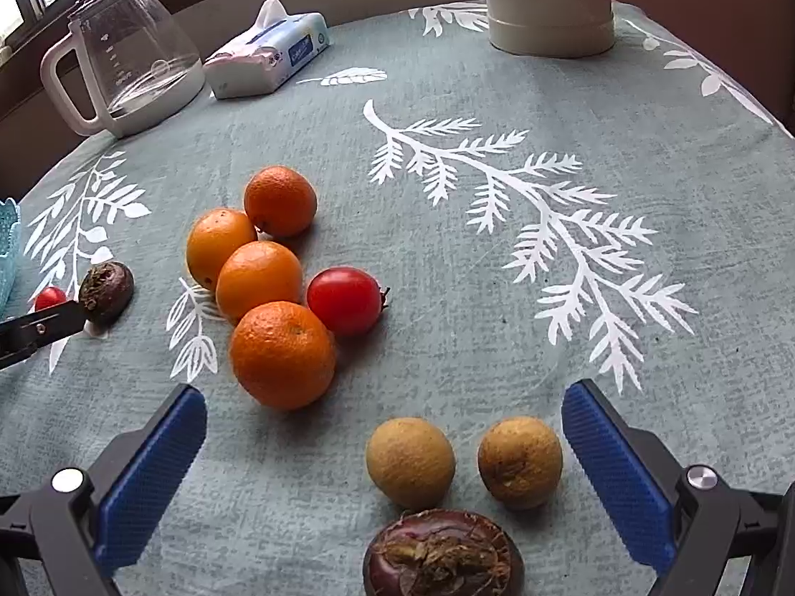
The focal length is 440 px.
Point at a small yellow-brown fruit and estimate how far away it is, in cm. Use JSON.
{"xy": [520, 450], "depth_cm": 10.9}
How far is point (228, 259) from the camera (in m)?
0.188
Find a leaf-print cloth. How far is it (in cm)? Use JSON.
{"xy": [603, 130], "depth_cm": 23.5}
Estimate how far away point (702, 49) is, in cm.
53.4
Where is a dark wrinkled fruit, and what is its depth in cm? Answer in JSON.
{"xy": [441, 574], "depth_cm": 8.5}
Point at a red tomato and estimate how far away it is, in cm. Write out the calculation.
Pixel: (345, 299)
Endpoints: (320, 273), (373, 325)
Size in pixels = √((373 - 320)² + (325 - 273)²) = 74 px
Real size ≈ 2.9 cm
Distance from the camera = focal length · real size / size in pixels = 440 · 2.9 / 74 = 17.2 cm
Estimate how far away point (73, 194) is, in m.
0.381
